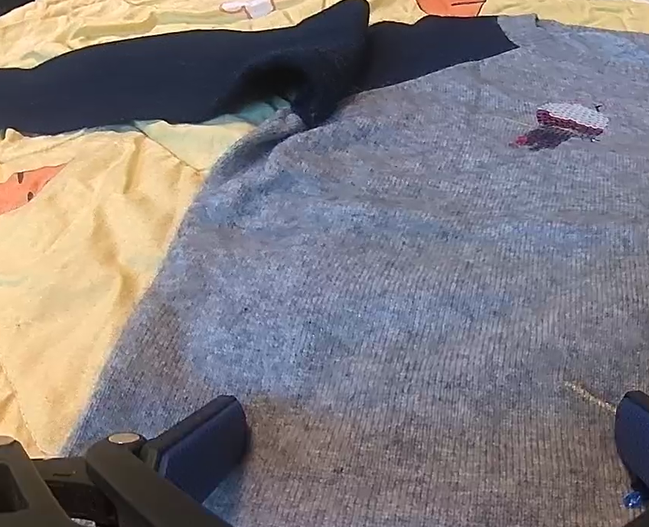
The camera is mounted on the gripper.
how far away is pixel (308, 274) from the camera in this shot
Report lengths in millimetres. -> 181
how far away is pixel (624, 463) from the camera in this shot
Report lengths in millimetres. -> 116
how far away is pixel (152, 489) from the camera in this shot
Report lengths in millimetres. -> 82
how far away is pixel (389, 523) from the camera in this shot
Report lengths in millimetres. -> 118
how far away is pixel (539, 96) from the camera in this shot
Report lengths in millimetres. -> 274
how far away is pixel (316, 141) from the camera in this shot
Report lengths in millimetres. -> 237
